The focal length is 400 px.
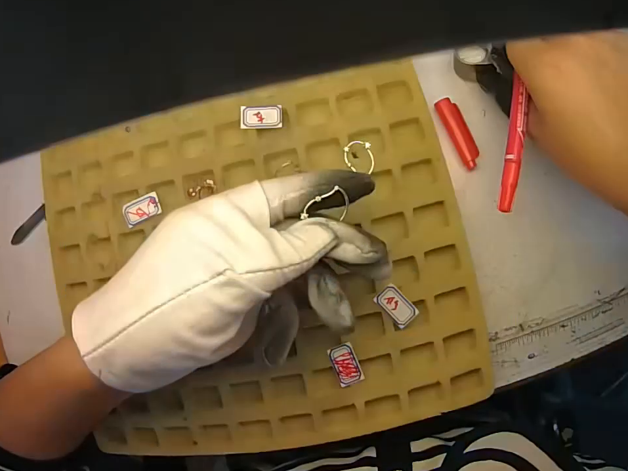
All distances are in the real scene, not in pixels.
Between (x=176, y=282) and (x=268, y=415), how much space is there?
119mm

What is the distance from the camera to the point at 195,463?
472mm

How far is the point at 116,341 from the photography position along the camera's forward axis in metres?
0.140

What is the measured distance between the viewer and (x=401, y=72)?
0.745 ft

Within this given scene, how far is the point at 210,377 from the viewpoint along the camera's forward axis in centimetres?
22.4

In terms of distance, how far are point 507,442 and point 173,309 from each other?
0.714 feet

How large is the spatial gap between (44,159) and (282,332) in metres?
0.205

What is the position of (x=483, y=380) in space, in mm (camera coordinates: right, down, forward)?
(100, 88, 213)

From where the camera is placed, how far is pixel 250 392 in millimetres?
221

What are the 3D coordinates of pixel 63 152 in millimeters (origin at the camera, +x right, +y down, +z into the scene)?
(-171, -52, 233)

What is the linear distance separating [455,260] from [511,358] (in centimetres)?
8.0

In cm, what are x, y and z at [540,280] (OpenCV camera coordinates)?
(14.4, 3.3, 22.8)

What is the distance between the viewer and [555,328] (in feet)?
0.740

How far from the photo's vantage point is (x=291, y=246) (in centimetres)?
15.7

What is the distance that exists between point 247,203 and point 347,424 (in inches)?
5.68

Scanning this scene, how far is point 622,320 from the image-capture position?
8.66 inches

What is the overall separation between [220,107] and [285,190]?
0.100 meters

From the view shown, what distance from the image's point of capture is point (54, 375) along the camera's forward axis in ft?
0.513
